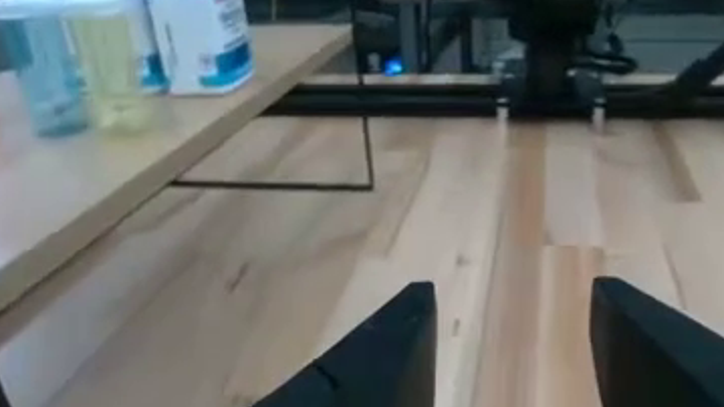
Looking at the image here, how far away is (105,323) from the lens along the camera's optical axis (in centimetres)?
44.8

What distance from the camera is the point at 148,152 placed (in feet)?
0.981

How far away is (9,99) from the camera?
39.6 cm

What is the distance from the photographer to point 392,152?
670 mm

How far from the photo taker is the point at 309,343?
40.4 cm

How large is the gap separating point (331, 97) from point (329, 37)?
0.303m

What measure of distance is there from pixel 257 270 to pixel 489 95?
1.283 feet

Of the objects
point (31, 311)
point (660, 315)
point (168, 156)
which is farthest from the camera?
point (31, 311)

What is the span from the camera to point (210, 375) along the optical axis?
1.273 ft

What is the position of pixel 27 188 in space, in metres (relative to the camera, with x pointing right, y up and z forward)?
(-0.128, 0.006, 0.271)

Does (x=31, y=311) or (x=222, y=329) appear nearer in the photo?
(x=222, y=329)

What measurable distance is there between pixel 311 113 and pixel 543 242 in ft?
1.343

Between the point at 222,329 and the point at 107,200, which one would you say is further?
the point at 222,329

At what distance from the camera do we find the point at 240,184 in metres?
0.636

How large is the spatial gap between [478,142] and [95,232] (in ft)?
1.588

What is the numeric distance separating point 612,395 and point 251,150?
645 mm

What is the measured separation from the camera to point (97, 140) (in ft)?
1.044

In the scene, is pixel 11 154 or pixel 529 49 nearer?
pixel 11 154

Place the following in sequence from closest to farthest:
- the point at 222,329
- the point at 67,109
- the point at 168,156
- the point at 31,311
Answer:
the point at 168,156, the point at 67,109, the point at 222,329, the point at 31,311

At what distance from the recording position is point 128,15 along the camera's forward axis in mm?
300

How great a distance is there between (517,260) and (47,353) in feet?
1.007

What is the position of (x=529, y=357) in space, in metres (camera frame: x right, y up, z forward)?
(0.096, -0.089, 0.366)

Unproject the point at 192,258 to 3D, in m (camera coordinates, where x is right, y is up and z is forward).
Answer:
(-0.125, -0.042, 0.515)
